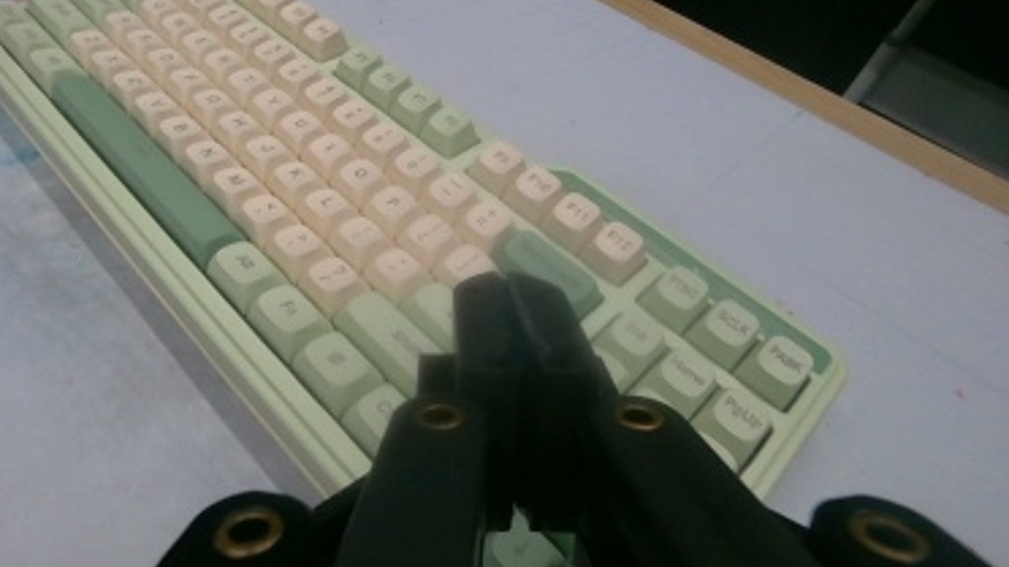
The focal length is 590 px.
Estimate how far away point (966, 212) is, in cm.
32.5
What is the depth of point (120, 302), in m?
0.203
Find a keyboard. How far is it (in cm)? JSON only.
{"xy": [302, 193], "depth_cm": 21.2}
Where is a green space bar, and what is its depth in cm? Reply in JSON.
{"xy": [199, 226], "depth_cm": 19.4}
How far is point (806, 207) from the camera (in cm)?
30.6
